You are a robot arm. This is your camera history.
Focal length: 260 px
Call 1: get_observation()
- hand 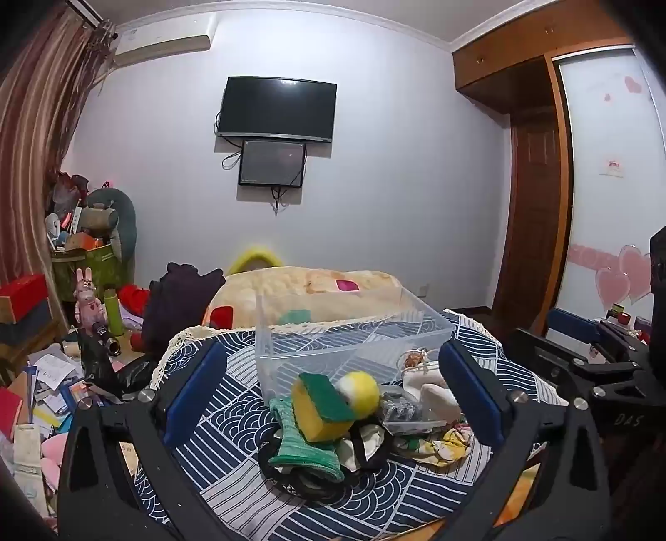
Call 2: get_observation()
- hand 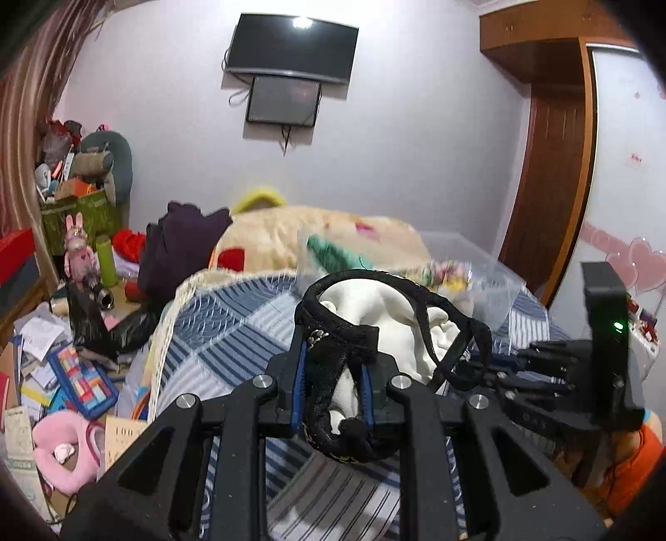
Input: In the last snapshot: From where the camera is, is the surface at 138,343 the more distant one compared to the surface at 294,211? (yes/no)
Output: no
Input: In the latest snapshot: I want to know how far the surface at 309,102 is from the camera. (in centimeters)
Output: 124.1cm
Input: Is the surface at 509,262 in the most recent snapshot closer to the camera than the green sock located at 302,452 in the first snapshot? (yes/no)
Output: no
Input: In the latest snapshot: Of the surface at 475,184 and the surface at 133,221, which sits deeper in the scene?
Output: the surface at 475,184
